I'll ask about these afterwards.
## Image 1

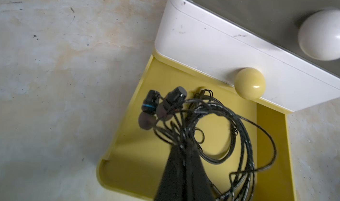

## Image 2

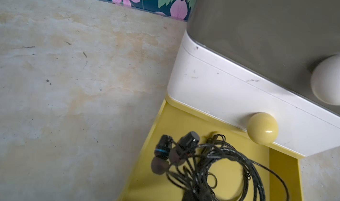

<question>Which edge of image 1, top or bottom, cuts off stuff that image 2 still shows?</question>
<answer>top</answer>
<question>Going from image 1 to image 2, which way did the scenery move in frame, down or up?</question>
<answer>down</answer>
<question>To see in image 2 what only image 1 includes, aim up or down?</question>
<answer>down</answer>
